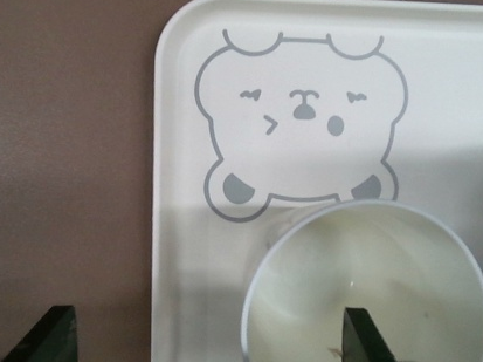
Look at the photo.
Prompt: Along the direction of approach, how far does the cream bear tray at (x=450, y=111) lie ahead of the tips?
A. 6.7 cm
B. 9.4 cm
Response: A.

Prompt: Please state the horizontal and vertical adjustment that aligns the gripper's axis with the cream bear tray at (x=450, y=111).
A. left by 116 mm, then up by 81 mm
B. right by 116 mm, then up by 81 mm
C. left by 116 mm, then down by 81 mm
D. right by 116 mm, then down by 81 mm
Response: B.

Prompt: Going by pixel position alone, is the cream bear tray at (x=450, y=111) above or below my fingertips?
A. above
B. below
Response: A.

